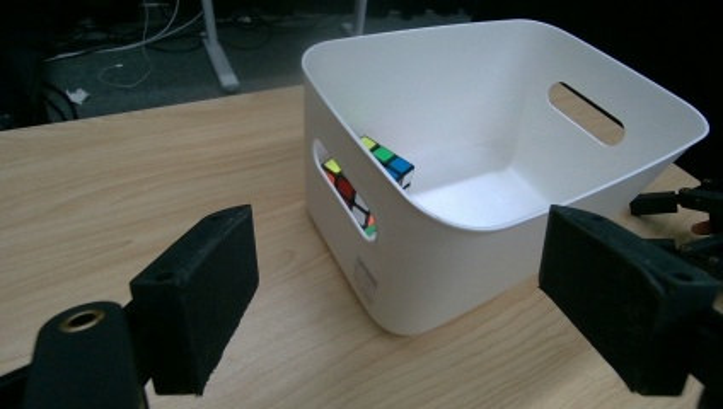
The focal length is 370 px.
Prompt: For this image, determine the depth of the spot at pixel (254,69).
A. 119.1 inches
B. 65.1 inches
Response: B

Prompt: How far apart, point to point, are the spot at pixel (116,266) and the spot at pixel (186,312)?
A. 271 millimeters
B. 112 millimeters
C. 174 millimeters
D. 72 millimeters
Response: A

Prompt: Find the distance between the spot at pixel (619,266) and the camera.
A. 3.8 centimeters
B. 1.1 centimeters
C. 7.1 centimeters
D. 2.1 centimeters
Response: C

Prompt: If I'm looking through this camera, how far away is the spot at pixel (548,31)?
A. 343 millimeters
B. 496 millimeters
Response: A

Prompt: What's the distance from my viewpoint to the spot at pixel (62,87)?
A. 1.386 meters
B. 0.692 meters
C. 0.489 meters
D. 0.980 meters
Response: A

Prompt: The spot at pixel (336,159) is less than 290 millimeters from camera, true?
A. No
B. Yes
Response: B

